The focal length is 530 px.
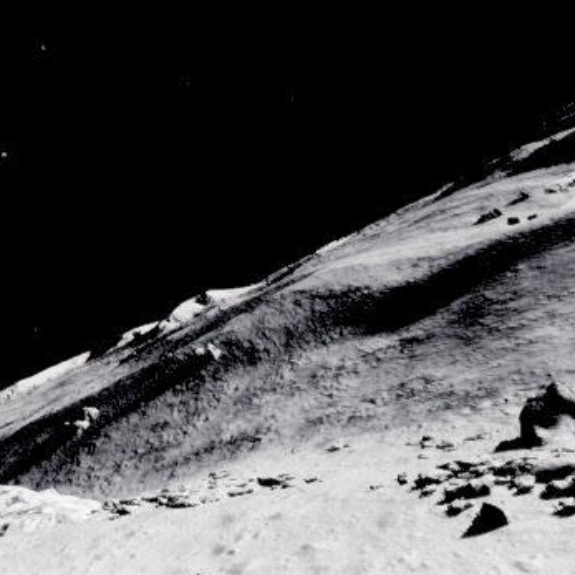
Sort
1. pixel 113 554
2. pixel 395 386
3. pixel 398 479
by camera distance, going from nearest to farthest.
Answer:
pixel 113 554 → pixel 398 479 → pixel 395 386

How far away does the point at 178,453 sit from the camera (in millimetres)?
68159

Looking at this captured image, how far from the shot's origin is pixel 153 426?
8170 centimetres

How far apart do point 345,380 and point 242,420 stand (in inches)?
550

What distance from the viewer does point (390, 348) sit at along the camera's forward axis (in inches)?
2663

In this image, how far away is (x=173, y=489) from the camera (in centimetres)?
3017

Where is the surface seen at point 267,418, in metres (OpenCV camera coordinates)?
(-1.77, 14.75, 63.23)

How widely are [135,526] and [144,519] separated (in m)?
1.04

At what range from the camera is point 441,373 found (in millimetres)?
47110

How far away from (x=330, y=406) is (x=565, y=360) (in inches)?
1099

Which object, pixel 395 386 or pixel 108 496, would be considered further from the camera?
pixel 108 496

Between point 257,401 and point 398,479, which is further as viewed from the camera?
point 257,401

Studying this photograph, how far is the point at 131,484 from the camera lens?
6505 cm

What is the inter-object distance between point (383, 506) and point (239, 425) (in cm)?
5175

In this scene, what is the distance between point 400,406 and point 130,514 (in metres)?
25.7

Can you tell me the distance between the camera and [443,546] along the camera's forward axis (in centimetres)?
1216

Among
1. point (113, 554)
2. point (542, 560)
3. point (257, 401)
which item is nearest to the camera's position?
point (542, 560)

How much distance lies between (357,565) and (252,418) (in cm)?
5530

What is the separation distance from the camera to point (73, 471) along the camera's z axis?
7896cm

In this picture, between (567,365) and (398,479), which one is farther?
(567,365)

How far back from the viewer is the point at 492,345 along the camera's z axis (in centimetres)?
4577

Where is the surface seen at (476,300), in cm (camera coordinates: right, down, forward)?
(2384, 165, 6427)

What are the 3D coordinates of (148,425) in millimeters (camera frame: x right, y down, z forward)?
(-19564, 19693, 82970)
